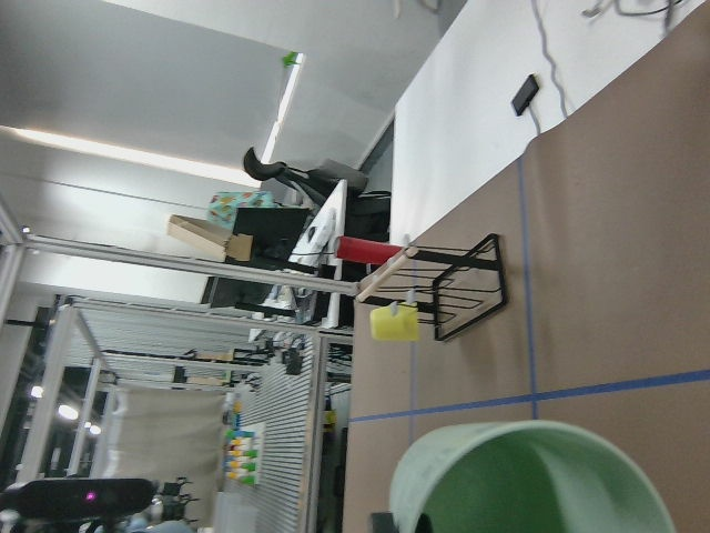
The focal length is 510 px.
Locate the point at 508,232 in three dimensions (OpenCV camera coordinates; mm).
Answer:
(211, -44, 704)

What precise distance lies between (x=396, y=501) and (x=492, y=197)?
0.62m

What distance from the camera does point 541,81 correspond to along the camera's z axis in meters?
0.74

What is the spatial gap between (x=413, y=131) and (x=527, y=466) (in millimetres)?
1017

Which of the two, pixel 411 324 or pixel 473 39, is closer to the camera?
pixel 411 324

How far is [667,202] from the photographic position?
0.51 m

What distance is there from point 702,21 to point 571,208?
223mm

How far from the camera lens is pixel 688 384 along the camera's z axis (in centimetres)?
46.3

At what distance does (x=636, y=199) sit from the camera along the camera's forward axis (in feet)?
1.77

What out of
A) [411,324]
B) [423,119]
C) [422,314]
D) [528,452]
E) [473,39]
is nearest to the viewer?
[528,452]

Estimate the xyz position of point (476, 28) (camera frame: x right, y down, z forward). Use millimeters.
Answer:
(243, -473, 1024)

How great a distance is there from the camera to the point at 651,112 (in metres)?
0.54

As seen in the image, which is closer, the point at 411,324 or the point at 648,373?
the point at 648,373

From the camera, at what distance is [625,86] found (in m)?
0.58

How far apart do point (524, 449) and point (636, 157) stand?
17.51 inches

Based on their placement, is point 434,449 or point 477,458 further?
point 477,458

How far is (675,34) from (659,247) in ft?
0.74

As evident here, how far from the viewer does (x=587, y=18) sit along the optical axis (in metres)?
0.68

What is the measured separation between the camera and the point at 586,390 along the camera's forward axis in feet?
1.82

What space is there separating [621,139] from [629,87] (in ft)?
0.20

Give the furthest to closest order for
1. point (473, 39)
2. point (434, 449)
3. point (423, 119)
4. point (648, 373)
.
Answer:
1. point (423, 119)
2. point (473, 39)
3. point (648, 373)
4. point (434, 449)

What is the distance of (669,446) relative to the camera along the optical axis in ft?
1.53

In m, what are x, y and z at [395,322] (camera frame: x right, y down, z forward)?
(0.061, 0.088, 0.775)
